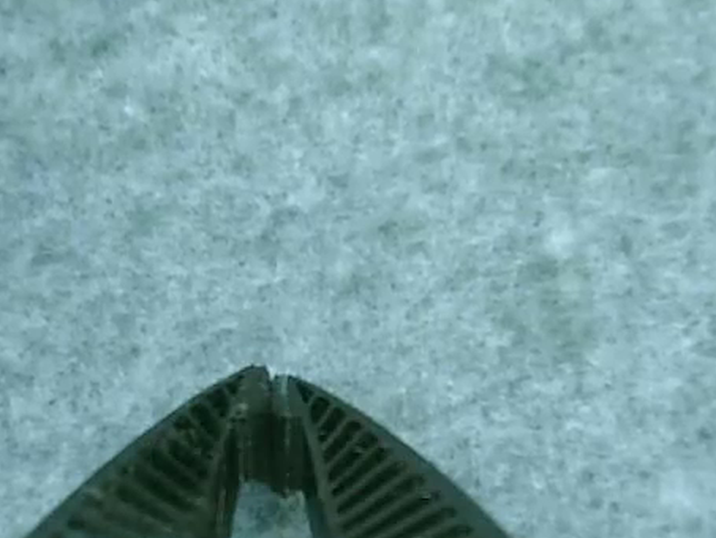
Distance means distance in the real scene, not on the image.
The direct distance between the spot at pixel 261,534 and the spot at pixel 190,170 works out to 0.067 metres.
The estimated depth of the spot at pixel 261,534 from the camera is 0.128 metres.
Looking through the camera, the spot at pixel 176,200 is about 0.130 metres away.
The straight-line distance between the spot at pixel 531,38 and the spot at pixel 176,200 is 0.070 metres.
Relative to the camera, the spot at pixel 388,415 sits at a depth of 0.129 metres.
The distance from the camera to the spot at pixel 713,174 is 0.127 metres.
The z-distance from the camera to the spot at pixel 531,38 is 0.128 metres.
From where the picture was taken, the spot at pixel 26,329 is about 0.131 metres away.
